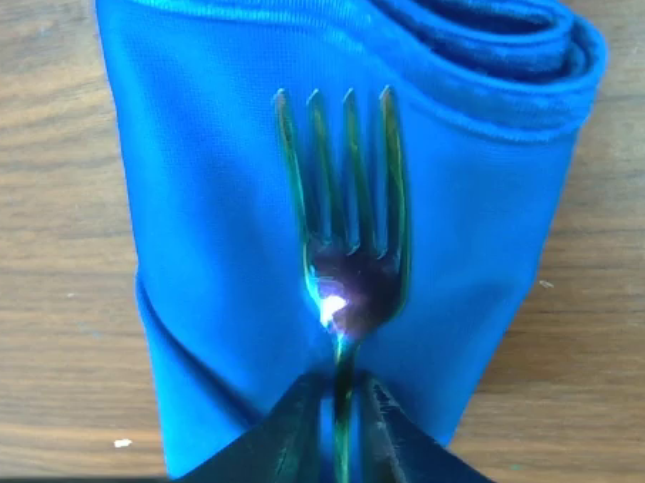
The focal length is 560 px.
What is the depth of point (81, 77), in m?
0.122
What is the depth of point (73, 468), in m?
0.227
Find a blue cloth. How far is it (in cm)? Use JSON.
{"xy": [494, 69], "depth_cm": 9.7}
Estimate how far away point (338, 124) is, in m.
0.111
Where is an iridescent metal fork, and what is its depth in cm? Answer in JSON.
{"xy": [355, 271], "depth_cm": 12.2}
